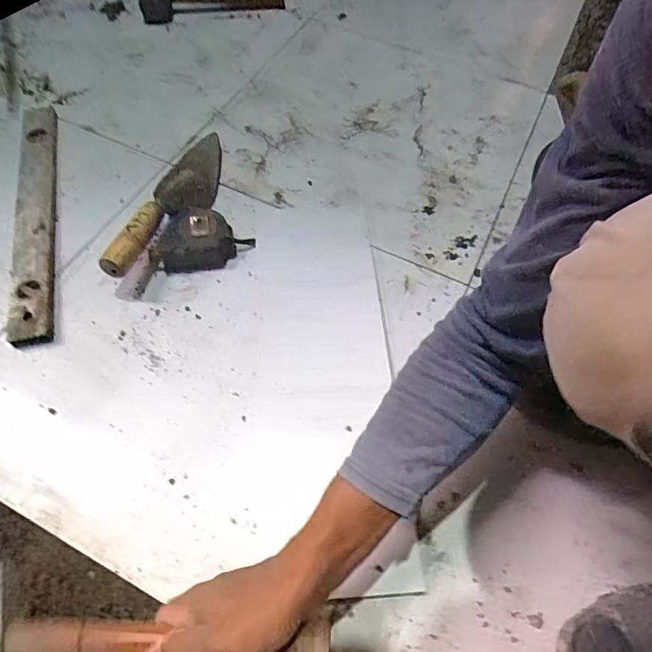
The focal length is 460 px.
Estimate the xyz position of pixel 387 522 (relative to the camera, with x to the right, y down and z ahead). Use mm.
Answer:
(48, 154, 362)

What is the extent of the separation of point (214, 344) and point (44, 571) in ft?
0.951

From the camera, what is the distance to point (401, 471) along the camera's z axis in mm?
357

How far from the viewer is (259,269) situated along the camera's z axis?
0.629 meters

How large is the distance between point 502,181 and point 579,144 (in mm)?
537

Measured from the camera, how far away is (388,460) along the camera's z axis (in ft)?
1.176

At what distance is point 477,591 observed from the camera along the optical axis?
17.99 inches

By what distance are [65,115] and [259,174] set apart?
0.370 metres

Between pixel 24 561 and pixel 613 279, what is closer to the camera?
pixel 613 279

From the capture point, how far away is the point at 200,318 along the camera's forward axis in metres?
0.595

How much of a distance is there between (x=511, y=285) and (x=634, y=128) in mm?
116

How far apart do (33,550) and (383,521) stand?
14.16 inches

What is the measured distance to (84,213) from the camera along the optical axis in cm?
73.2

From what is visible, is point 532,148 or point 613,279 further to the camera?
point 532,148

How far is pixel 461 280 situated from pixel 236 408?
354mm

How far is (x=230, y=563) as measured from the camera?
0.455 meters

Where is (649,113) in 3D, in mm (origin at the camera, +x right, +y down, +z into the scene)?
(148, -97, 215)

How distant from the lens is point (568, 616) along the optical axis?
448 mm

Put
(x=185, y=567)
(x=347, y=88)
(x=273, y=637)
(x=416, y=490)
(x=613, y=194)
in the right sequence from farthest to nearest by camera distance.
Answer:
(x=347, y=88) > (x=185, y=567) > (x=416, y=490) > (x=273, y=637) > (x=613, y=194)

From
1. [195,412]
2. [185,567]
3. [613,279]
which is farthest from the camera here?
[195,412]

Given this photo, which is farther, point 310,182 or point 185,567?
point 310,182

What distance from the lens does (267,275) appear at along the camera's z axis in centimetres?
62.3

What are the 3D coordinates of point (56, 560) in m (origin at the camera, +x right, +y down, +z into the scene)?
(-0.269, 0.233, 0.452)
